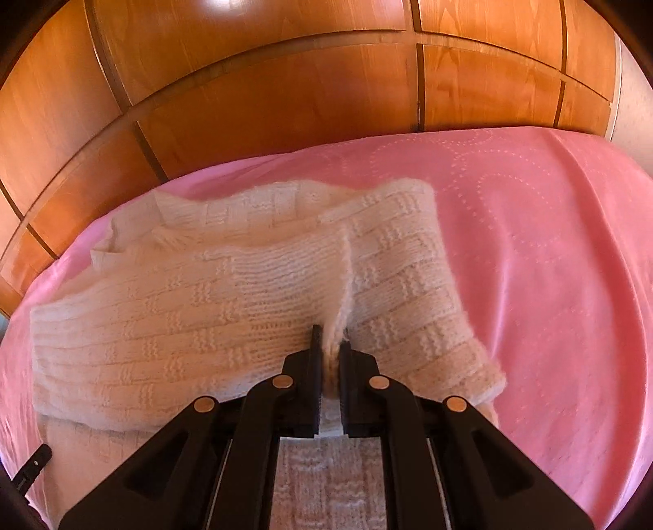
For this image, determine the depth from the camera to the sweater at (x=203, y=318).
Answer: About 127 mm
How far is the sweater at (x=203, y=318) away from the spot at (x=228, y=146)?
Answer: About 263 mm
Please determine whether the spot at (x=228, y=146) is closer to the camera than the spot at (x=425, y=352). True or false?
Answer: False
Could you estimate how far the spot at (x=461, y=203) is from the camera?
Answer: About 181 mm
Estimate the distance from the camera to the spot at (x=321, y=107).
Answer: About 277 mm
